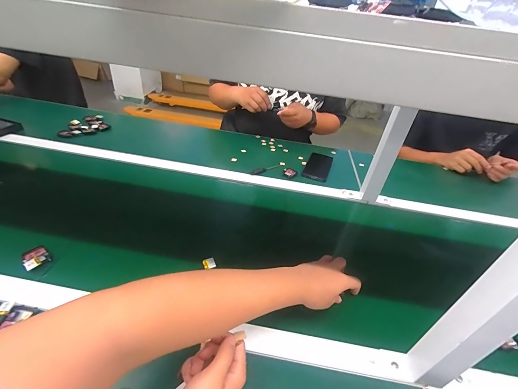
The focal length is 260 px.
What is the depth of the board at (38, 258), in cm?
48.1
